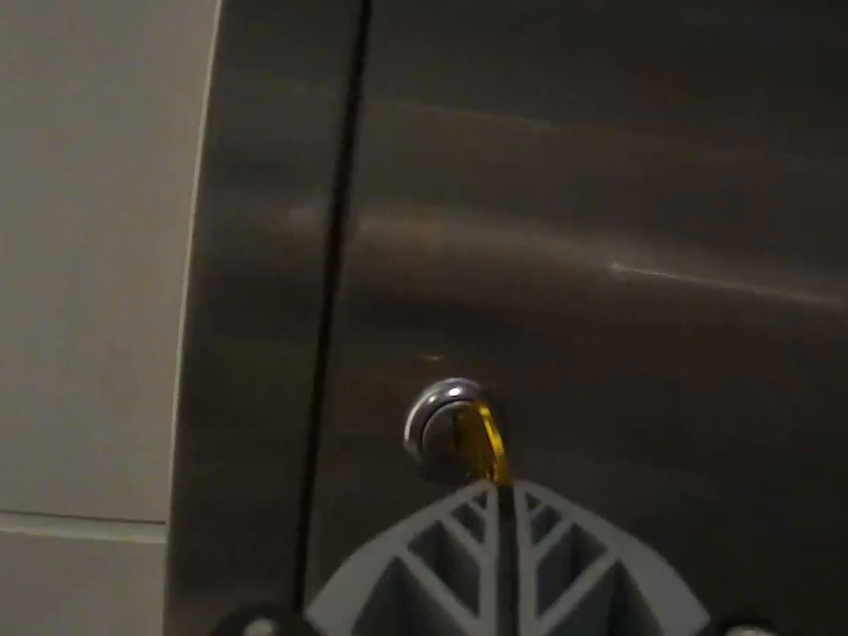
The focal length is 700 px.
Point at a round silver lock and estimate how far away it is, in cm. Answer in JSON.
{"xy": [440, 424], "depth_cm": 13.8}
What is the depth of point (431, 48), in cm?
12.8
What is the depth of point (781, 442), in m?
0.16
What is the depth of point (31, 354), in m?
0.12
